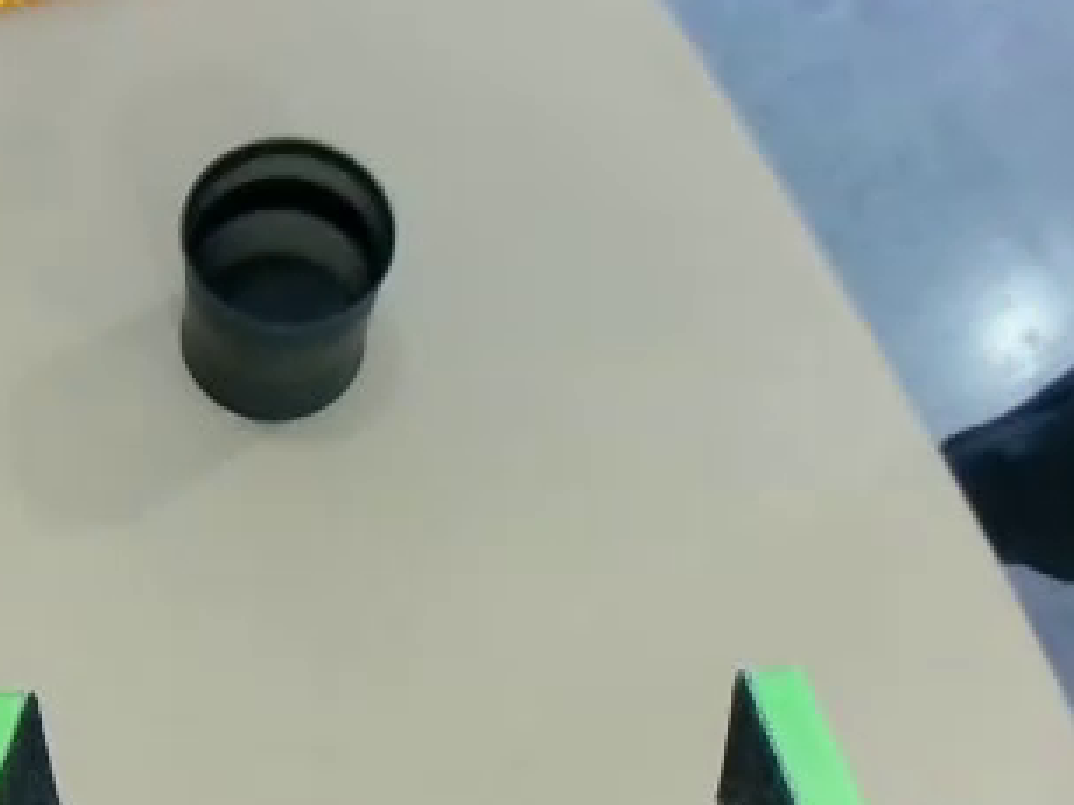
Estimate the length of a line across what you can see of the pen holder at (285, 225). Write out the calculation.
Physical span ≈ 11.9 cm
Edge pixels: (288, 138), (288, 418)
Span in the image = 418 - 138 = 280 px
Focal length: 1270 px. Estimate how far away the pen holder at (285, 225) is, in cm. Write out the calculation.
Depth = focal length * physical span / span in the image = 1270 * 11.9 / 280 = 54.0 cm
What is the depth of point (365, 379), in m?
0.565
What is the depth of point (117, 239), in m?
0.579
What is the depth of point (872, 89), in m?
1.908
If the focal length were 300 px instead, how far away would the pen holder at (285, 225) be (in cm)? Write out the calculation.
Depth = focal length * physical span / span in the image = 300 * 11.9 / 280 = 12.8 cm
